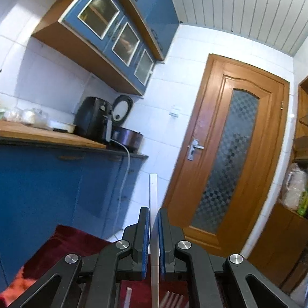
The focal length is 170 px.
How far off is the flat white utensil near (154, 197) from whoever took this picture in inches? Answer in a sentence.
Measured from the camera, the flat white utensil near (154, 197) is 4.8 inches away.

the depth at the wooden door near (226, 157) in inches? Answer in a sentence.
The image puts the wooden door near (226, 157) at a depth of 50.5 inches.

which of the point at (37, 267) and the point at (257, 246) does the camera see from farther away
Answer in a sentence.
Seen from the camera, of the point at (37, 267) and the point at (257, 246) the further one is the point at (257, 246).

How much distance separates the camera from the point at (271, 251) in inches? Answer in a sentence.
The range from the camera to the point at (271, 251) is 29.3 inches.

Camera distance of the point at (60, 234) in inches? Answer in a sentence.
The point at (60, 234) lies at roughly 13.2 inches from the camera.

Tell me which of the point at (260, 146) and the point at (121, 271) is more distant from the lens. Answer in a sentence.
For the point at (260, 146) versus the point at (121, 271), the deeper object is the point at (260, 146).

